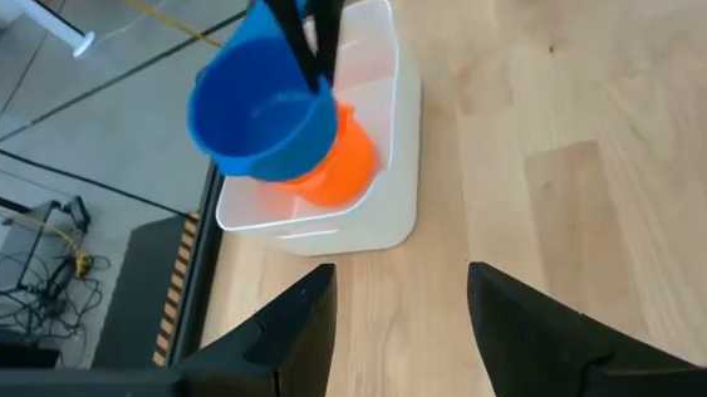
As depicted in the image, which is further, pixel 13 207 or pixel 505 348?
pixel 13 207

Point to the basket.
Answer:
(384, 168)

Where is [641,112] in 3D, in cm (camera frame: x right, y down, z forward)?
(19.1, -5.7, 26.1)

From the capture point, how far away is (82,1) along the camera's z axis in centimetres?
448.8

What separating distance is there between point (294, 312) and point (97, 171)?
2.963 metres

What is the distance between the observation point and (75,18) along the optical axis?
4.339m

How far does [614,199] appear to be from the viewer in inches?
9.69

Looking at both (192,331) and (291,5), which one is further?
(192,331)

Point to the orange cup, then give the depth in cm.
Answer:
(340, 168), 31.1 cm

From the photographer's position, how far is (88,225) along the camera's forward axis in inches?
91.98

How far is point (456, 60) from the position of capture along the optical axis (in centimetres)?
36.5

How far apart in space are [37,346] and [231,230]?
89.44 inches

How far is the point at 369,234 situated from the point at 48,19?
4.529 metres

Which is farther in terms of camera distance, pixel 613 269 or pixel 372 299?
pixel 372 299

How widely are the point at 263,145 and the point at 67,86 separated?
13.909 feet

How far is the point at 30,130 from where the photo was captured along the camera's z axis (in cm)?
359.7

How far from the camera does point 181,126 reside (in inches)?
89.97

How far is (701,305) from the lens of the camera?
201mm

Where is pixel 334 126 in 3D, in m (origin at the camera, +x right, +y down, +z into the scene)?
(-0.010, -0.039, 0.223)
